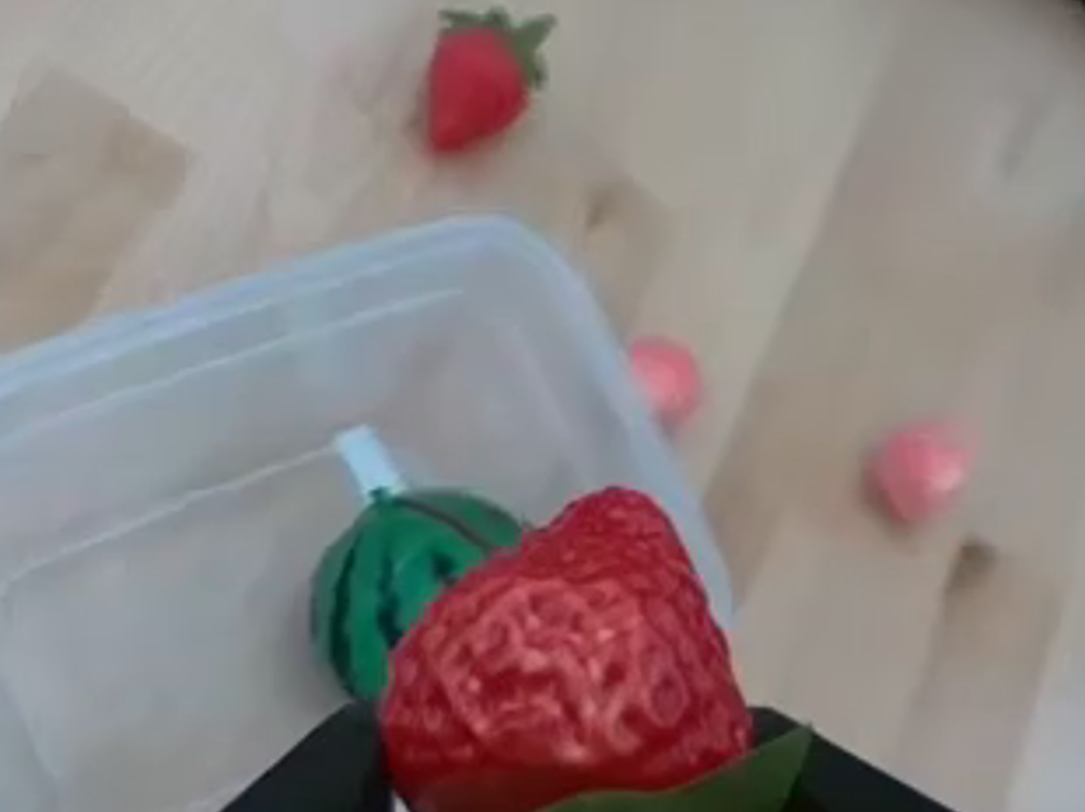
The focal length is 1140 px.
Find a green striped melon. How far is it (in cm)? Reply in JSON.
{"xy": [421, 537], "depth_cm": 27.0}
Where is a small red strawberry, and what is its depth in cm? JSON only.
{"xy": [484, 71], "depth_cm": 33.9}
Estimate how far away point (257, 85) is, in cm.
34.4
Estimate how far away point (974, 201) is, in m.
0.427
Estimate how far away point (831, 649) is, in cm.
36.7
